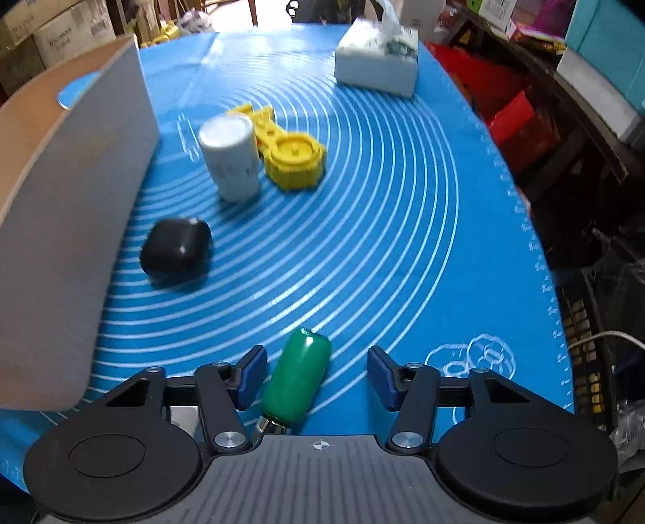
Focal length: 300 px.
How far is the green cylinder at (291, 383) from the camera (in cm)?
14.4
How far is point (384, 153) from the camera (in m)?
0.237
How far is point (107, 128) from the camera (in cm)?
13.9
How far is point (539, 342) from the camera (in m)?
0.176
